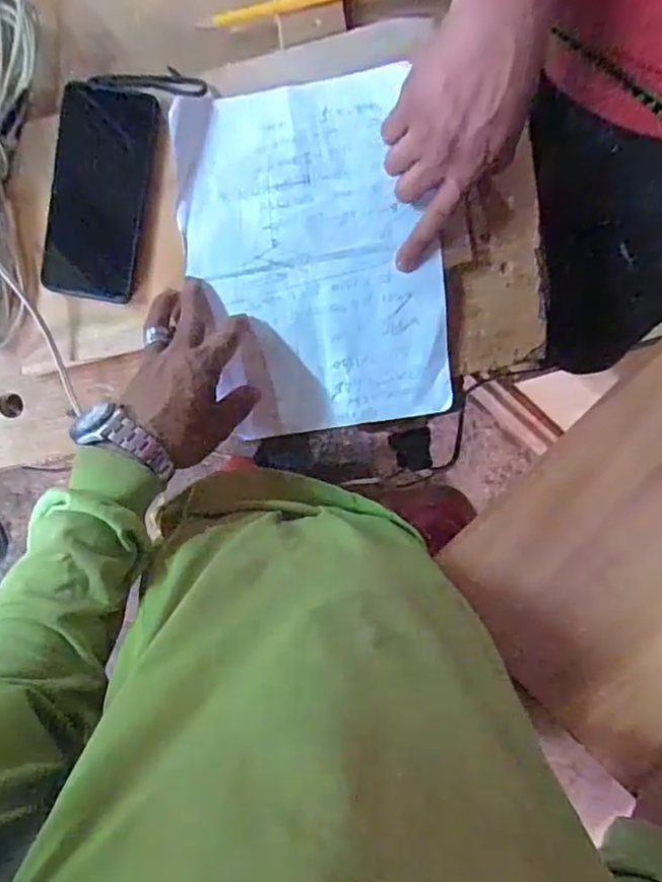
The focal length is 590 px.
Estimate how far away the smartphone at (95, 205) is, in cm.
48.2
